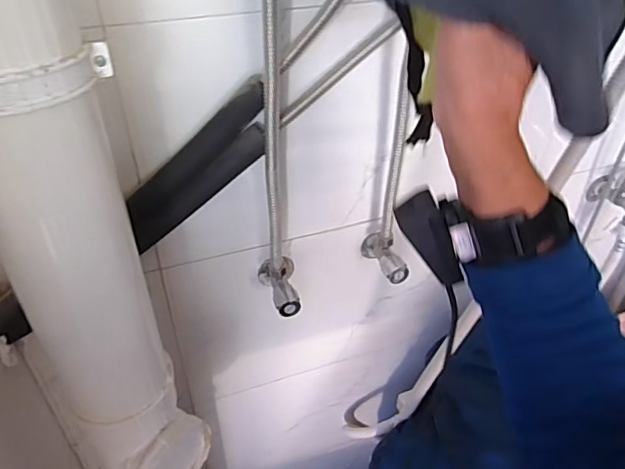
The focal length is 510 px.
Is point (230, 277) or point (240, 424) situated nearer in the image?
point (230, 277)

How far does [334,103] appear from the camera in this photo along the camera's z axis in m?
0.618

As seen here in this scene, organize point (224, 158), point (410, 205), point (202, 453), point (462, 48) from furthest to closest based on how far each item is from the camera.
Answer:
point (202, 453)
point (224, 158)
point (410, 205)
point (462, 48)

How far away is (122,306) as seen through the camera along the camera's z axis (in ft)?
1.565

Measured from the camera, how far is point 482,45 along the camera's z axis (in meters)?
0.270

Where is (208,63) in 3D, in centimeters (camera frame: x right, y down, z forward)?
(-10.8, -17.6, 52.7)

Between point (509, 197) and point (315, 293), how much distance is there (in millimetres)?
513

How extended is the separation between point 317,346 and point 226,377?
163 mm

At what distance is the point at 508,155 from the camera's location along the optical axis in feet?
0.959

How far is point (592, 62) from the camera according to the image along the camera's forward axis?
1.002 feet

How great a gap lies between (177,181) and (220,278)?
186 mm

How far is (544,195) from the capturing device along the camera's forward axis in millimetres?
311

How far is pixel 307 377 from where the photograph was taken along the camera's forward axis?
0.929 m

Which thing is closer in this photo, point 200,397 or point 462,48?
point 462,48

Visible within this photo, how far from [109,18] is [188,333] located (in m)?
0.444

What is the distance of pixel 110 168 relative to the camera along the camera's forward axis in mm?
429

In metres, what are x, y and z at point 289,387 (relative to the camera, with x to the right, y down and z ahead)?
(-0.042, 0.278, 0.928)

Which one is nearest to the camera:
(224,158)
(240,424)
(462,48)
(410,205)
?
(462,48)

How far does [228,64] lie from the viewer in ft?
1.748

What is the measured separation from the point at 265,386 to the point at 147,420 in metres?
0.370

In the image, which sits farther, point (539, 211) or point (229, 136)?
point (229, 136)

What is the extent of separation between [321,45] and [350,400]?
0.703 m

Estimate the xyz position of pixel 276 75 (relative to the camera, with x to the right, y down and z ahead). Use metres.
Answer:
(-0.036, -0.159, 0.512)
